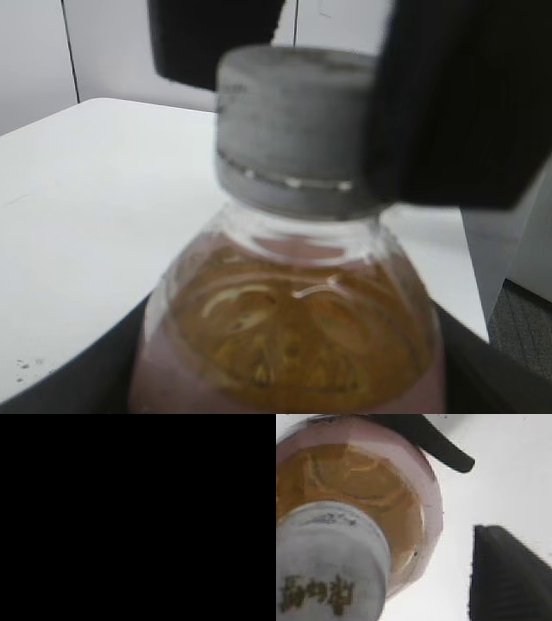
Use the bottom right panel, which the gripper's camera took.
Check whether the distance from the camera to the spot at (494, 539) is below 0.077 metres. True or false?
False.
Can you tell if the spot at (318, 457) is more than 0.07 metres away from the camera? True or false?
True.
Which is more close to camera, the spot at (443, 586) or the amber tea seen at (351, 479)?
amber tea seen at (351, 479)
